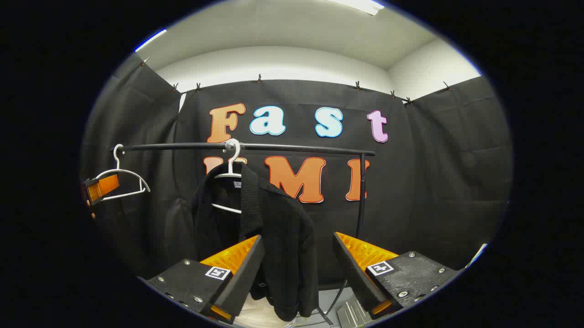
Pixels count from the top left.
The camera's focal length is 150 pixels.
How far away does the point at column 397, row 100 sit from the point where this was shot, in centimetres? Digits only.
107.8

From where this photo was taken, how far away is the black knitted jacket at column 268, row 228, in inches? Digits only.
11.0

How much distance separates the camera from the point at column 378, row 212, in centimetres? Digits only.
94.1

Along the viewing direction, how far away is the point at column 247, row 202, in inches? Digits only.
10.7

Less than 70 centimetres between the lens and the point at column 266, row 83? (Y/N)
N.

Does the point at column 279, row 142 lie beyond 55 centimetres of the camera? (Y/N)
Y.

